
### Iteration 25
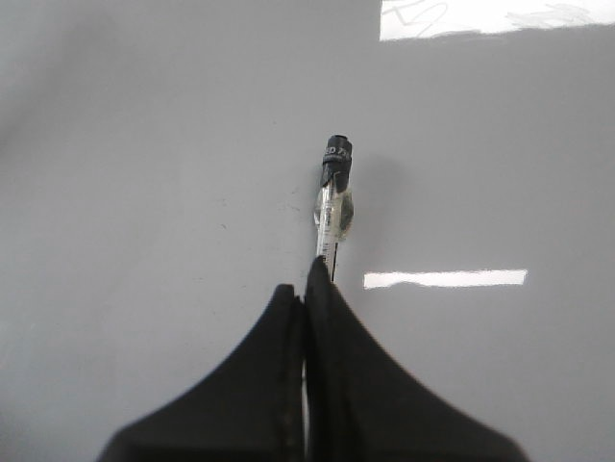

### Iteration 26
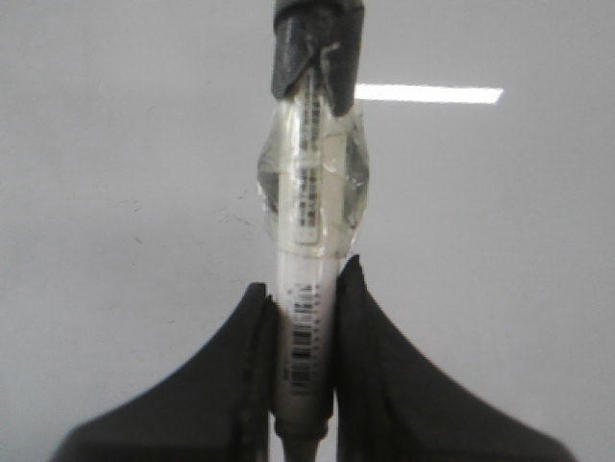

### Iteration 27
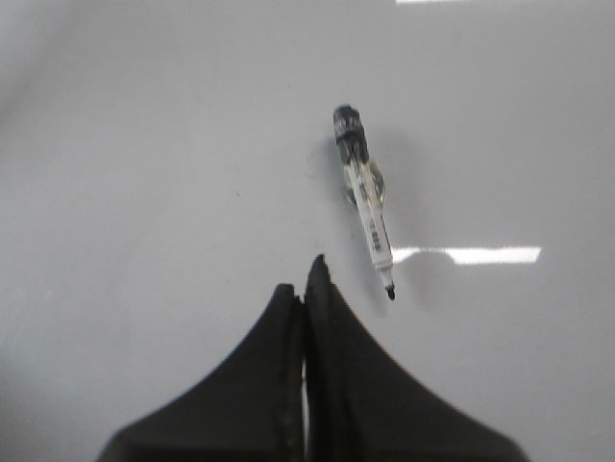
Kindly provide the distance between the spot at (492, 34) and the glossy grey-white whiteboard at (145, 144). Looks like 28.3 cm.
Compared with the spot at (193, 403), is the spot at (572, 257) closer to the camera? No.
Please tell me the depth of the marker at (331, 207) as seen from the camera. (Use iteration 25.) That's 34.4 cm.
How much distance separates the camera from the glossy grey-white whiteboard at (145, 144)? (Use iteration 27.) About 37.4 cm.
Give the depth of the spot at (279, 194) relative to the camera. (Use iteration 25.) Roughly 37.4 cm.
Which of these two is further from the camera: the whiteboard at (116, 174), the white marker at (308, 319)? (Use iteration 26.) The whiteboard, I'd say.
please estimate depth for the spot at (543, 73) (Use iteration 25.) I'd say 38.4 cm.
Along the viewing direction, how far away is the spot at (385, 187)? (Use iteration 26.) 25.4 cm or so.
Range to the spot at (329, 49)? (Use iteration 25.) Around 39.8 cm.
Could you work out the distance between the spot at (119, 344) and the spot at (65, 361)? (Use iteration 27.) About 4.1 cm.
